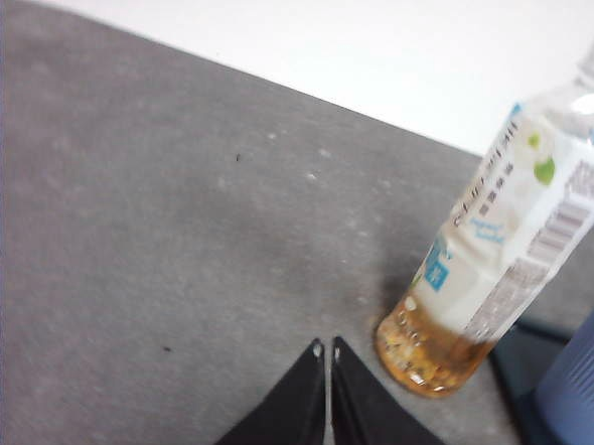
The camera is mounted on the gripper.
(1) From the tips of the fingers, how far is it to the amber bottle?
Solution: 5.7 inches
